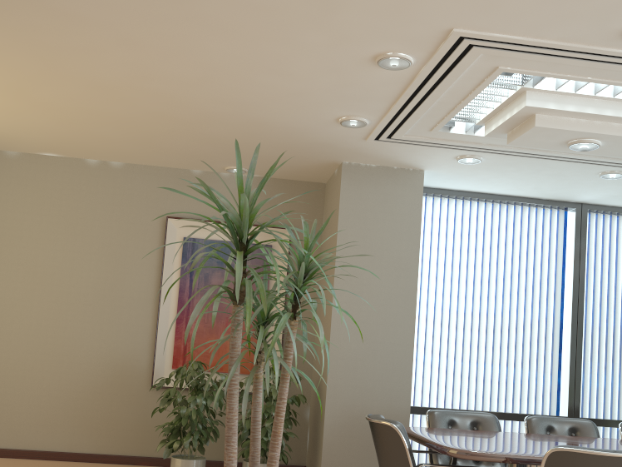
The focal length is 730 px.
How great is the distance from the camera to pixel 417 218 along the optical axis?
274 inches

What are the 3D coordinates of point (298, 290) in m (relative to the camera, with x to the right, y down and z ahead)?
(-0.05, 0.21, 2.71)

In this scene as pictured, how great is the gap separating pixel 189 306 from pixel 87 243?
121 cm

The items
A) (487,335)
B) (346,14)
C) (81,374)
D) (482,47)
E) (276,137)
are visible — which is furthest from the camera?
(487,335)

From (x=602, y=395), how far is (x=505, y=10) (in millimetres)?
5307

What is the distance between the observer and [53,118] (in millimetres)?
6209

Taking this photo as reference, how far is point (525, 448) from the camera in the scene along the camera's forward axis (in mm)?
4556

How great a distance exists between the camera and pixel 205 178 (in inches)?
302

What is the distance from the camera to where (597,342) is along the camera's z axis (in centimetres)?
786

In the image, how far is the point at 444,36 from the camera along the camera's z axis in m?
4.17

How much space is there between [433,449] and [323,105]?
2.54 m

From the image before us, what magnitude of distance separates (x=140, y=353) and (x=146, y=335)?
7.7 inches

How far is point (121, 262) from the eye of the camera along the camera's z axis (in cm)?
742

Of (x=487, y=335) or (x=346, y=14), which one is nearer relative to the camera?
(x=346, y=14)

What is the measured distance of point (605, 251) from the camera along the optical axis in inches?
316

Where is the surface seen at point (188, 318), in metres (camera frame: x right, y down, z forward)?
(-1.25, 0.86, 7.39)

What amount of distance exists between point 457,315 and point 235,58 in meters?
4.13

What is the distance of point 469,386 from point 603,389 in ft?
4.88

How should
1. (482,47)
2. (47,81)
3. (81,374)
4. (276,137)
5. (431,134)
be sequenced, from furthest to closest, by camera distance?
(81,374) > (276,137) > (431,134) > (47,81) > (482,47)

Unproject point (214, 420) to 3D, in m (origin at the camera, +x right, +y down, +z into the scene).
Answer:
(-0.88, 1.72, 6.62)

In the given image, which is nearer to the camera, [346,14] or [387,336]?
[346,14]

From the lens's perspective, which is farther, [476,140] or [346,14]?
[476,140]

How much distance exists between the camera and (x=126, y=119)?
6.09 m
